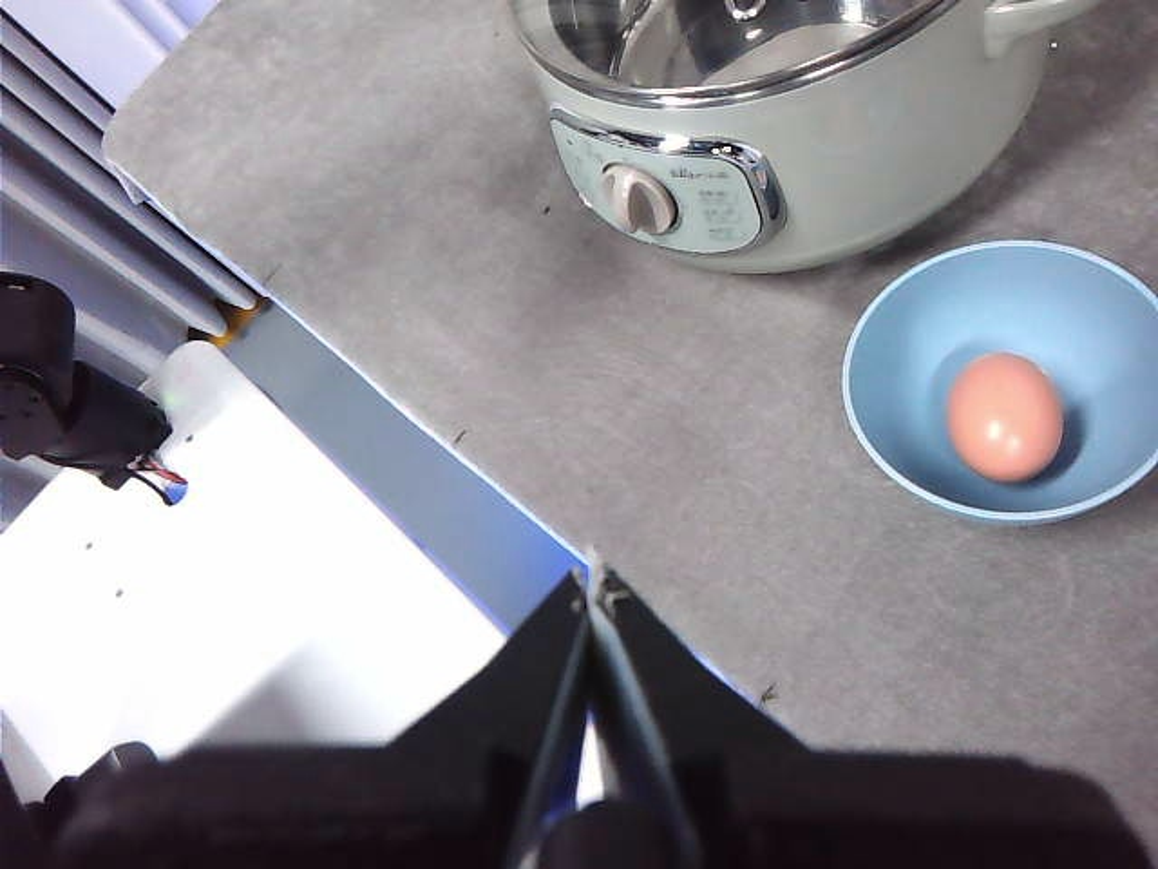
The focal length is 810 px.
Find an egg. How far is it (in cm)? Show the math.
Location: (1003, 420)
Endpoints: (1005, 353), (1005, 480)
Span in the image = 480 - 353 = 127 px
True span ≈ 5.3 cm
Distance from the camera = focal length × true span / span in the image = 810 × 5.3 / 127 = 33.8 cm
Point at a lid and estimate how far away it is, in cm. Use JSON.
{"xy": [648, 53], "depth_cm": 45.0}
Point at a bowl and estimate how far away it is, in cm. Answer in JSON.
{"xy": [1046, 303], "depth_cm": 34.6}
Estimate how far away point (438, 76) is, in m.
0.603
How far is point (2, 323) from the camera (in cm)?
44.6
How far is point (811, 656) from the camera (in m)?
0.350
